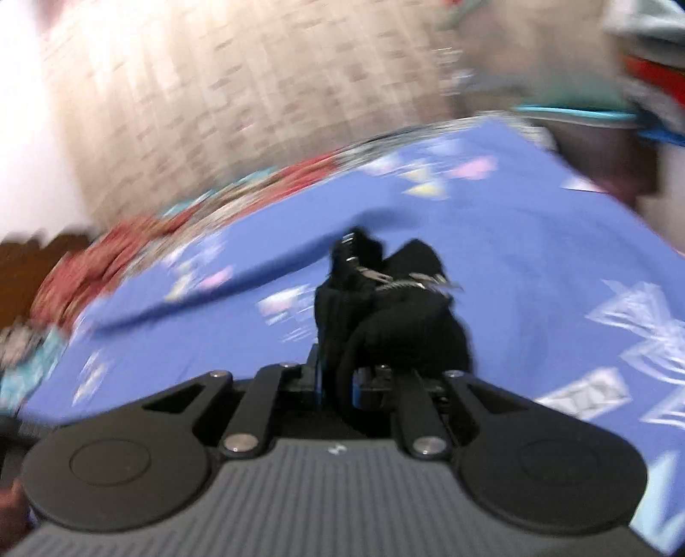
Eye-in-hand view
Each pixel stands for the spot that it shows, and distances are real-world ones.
point-to-point distance the spot at pixel [451, 152]–the spot at pixel [106, 237]: 1.420 m.
the spot at pixel [598, 245] z-depth: 0.288 m.
more distant of the spot at pixel [534, 67] / the spot at pixel [278, 145]: The spot at pixel [278, 145].
